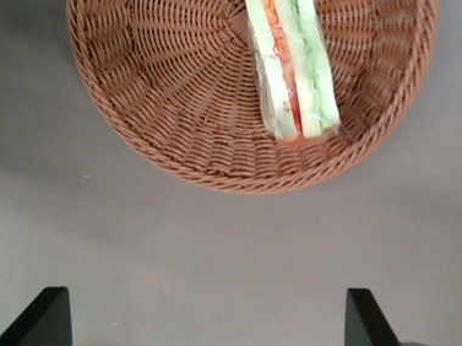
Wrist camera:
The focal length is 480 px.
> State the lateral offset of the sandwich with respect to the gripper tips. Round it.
right: 5 cm
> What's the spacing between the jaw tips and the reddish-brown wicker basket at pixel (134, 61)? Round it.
32 cm
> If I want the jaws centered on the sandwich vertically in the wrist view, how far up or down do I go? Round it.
up: 9 cm
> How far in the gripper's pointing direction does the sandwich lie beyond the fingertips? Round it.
20 cm
